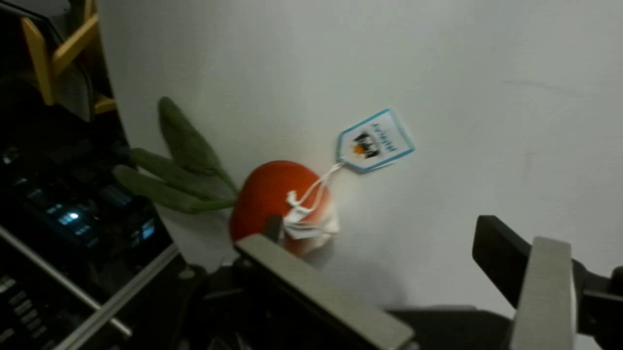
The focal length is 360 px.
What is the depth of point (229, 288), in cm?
10.8
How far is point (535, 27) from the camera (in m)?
0.166
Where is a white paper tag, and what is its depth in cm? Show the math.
Position in the image: (375, 142)
Edge pixels: (360, 123), (382, 166)
Apparent size = √((382 - 360)² + (166 - 123)²) = 48 px
True size ≈ 3.5 cm
Distance from the camera = focal length × true size / apparent size = 360 × 3.5 / 48 = 26.2 cm
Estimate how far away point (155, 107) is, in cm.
34.0
